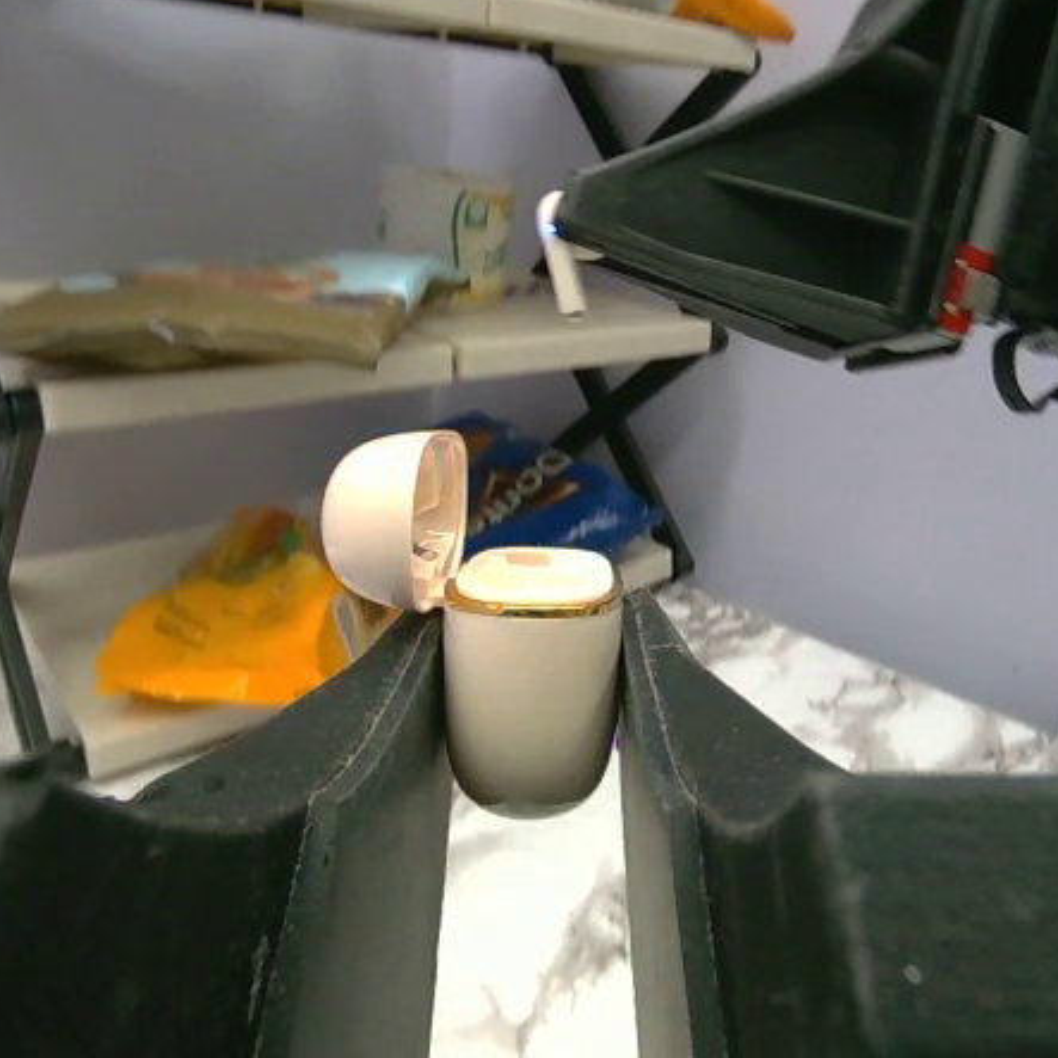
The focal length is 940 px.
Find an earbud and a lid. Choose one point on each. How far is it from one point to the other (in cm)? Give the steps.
Earbud: pixel (562, 266), depth ≈ 21.1 cm
Lid: pixel (397, 521), depth ≈ 11.4 cm
Gap in the image plane ≈ 5.8 cm
Depth gap = 21.1 − 11.4 = 9.7 cm
Total distance = √(gap in the image plane² + depth gap²) = √(5.8² + 9.7²) = 11.3 cm
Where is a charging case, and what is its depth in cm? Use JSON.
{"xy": [533, 689], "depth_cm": 10.5}
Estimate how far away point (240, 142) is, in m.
0.74
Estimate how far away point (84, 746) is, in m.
0.52
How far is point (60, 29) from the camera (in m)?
0.62
